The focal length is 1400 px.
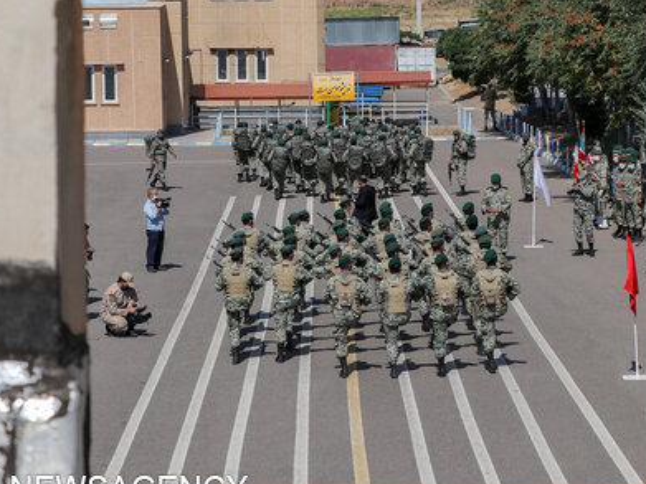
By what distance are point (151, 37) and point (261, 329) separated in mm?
30792

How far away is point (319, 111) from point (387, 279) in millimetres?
41173

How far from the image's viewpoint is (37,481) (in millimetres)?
3467

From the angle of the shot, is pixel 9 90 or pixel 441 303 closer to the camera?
pixel 9 90

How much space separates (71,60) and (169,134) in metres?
49.6

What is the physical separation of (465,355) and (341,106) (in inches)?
1439

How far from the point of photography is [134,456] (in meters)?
14.4

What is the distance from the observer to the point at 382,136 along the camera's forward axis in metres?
33.5

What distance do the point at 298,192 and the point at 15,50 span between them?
32.1m

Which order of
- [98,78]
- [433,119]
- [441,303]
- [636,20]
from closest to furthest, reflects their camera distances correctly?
[441,303]
[636,20]
[98,78]
[433,119]

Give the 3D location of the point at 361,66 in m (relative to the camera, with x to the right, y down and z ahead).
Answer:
(1.98, -9.12, 72.68)

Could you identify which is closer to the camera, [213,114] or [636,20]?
[636,20]

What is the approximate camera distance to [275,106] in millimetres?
59566

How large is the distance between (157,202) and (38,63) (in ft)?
70.6

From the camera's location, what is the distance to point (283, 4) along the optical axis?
5844cm

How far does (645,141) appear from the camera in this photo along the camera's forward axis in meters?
31.3

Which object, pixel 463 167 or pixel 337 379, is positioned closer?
pixel 337 379

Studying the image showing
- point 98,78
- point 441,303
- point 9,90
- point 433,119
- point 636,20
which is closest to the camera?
point 9,90

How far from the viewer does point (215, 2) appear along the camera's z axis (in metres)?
58.6

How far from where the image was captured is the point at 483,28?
171 feet

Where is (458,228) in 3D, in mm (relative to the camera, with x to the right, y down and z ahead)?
(2114, -206, 21785)

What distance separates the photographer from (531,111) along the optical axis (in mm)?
59072

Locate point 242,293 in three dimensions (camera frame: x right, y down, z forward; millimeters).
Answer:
(-1058, 669, 18277)
